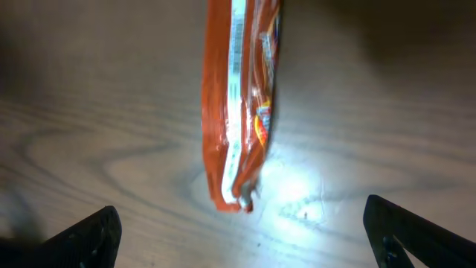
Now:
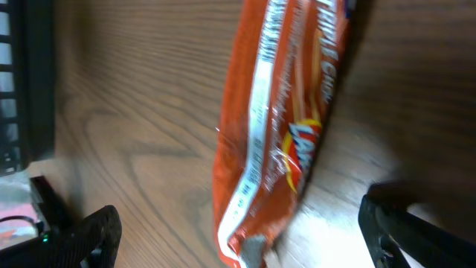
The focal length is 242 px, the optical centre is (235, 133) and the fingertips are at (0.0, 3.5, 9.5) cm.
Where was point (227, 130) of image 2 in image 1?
[211, 121]
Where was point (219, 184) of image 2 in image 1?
[210, 158]
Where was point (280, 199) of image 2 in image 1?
[256, 155]
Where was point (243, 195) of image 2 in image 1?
[232, 160]
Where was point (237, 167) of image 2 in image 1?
[223, 143]
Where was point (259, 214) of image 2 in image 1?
[246, 167]
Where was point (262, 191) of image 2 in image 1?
[245, 153]
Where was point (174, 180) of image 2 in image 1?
[159, 171]
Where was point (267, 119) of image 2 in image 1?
[241, 107]
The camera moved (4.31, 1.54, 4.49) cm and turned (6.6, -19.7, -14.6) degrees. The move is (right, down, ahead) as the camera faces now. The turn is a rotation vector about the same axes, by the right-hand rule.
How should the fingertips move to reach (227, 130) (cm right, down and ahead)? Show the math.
In image 1: (211, 121)
Lens distortion: small
With the camera's turn undone = (211, 121) rotated by (-6.6, 19.7, 14.6) degrees = (295, 154)
Parallax in x = 295 − 227 = 68 px
Pixels from centre = 295 − 235 = 60 px
Depth = (focal length × move right − pixels from centre × move ahead) ÷ parallax = (242 × 4.31 − 60 × 4.49) ÷ 68 = (1043.02 − 269.4) ÷ 68 = 773.62 ÷ 68 = 11.4 cm
Right of the camera = (x − centre x) × depth ÷ focal length = (227 − 235) × 11.4 ÷ 242 = -0.4 cm
Down from the camera = (y − centre y) × depth ÷ focal length = (130 − 133) × 11.4 ÷ 242 = -0.1 cm
Offset = (right, down, depth) − fingertips = (-0.4, -0.1, 11.4) − (0.0, 3.5, 9.5) = (-0.4, -3.6, 1.9) cm
Is that point where the fingertips would close? no
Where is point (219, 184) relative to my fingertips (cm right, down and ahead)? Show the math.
In image 1: (210, 158)
Lens distortion: small
With the camera's turn undone = (210, 158) rotated by (-6.6, 19.7, 14.6) degrees = (284, 191)
Parallax in x = 284 − 219 = 65 px
Pixels from centre = 284 − 235 = 49 px
Depth = (focal length × move right − pixels from centre × move ahead) ÷ parallax = (242 × 4.31 − 49 × 4.49) ÷ 65 = (1043.02 − 220.01) ÷ 65 = 823.01 ÷ 65 = 12.7 cm
Right of the camera = (x − centre x) × depth ÷ focal length = (219 − 235) × 12.7 ÷ 242 = -0.8 cm
Down from the camera = (y − centre y) × depth ÷ focal length = (184 − 133) × 12.7 ÷ 242 = 2.7 cm
Offset = (right, down, depth) − fingertips = (-0.8, 2.7, 12.7) − (0.0, 3.5, 9.5) = (-0.8, -0.8, 3.2) cm
Is that point where the fingertips would close? no
